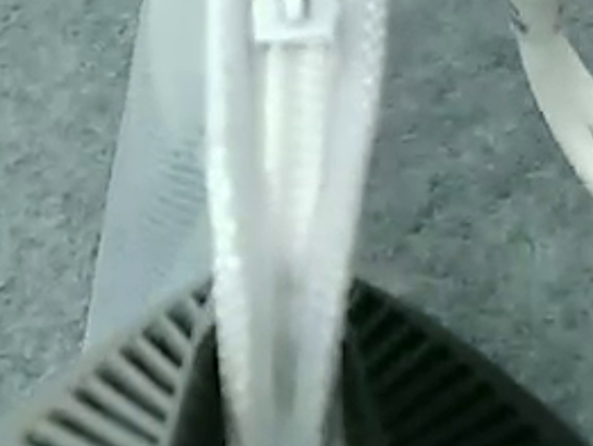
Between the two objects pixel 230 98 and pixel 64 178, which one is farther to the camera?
pixel 64 178

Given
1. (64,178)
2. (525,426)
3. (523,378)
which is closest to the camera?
(525,426)

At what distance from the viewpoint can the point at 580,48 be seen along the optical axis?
0.922 feet

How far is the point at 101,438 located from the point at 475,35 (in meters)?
0.218

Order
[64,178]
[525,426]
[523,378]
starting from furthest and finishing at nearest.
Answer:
[64,178]
[523,378]
[525,426]

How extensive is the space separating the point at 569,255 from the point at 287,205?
5.95 inches

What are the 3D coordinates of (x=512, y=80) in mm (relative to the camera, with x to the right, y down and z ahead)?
(60, -40, 282)

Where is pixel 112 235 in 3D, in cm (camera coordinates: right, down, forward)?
(-5.4, 0.3, 30.9)

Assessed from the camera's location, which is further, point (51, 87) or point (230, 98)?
point (51, 87)

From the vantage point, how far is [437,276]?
0.865 ft

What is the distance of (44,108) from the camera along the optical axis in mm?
354

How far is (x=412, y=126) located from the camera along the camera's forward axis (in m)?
0.287

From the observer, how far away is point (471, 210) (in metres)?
0.268

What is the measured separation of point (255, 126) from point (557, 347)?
150 millimetres

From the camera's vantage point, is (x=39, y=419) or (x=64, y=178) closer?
(x=39, y=419)

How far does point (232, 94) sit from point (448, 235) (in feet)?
0.528

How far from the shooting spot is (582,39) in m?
0.281

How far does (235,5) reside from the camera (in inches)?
4.42

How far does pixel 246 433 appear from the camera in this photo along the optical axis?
0.121 m

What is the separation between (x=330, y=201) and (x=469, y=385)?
2.6 cm

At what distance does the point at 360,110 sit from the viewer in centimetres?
11.7

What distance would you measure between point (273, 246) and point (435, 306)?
0.147 meters

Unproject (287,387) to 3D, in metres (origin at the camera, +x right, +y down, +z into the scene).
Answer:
(-0.001, 0.019, 0.122)
